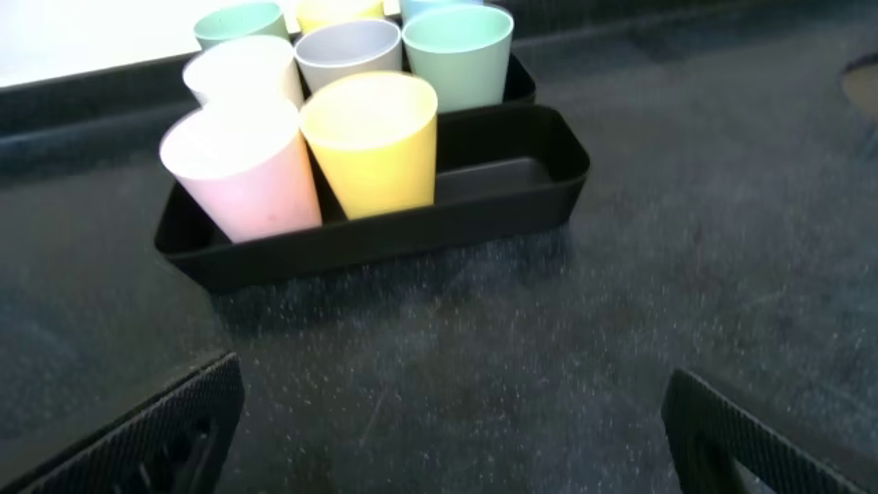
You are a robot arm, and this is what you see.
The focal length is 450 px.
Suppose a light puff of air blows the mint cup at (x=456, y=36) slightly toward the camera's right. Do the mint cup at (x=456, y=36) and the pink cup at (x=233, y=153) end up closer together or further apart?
Further apart
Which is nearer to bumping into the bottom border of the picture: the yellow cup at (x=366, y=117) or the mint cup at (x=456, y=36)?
The yellow cup
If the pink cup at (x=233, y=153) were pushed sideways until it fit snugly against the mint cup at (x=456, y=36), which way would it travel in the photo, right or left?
Right
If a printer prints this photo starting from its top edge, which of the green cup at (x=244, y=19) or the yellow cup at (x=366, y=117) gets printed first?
The green cup
